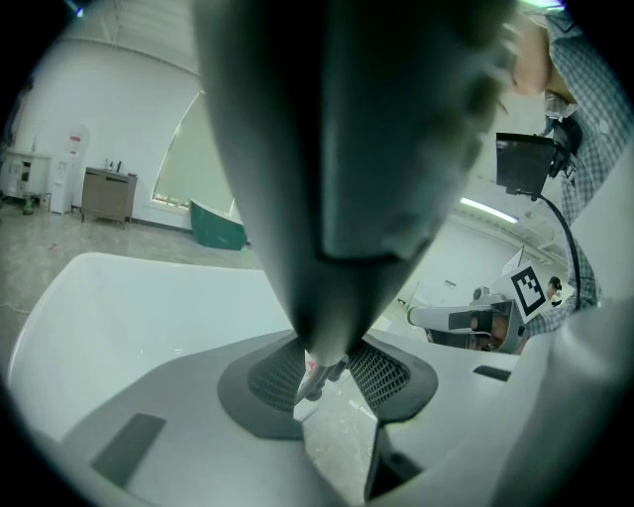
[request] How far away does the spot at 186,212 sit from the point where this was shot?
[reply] The depth is 2148mm.
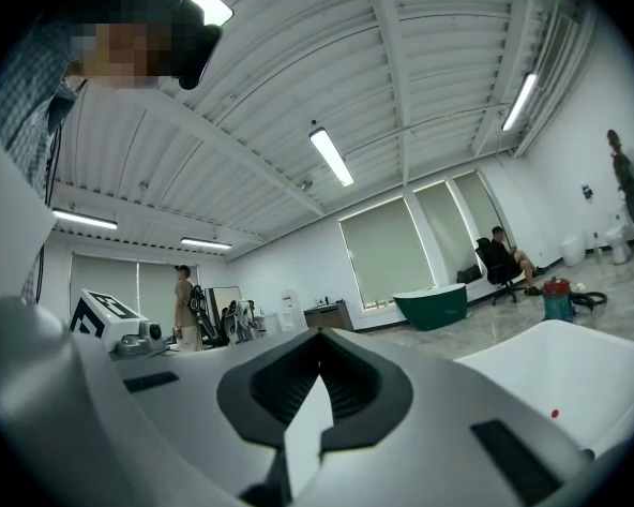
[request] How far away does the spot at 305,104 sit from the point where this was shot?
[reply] The depth is 1385mm.
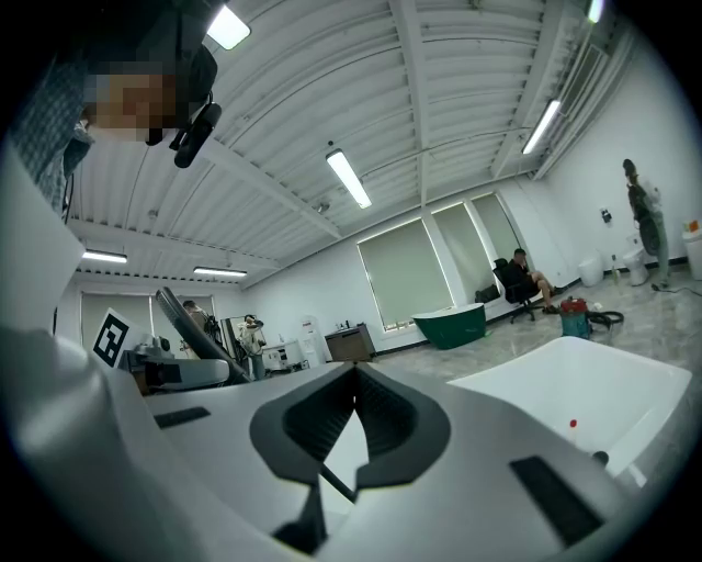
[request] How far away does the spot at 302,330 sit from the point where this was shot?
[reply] The depth is 3755mm.
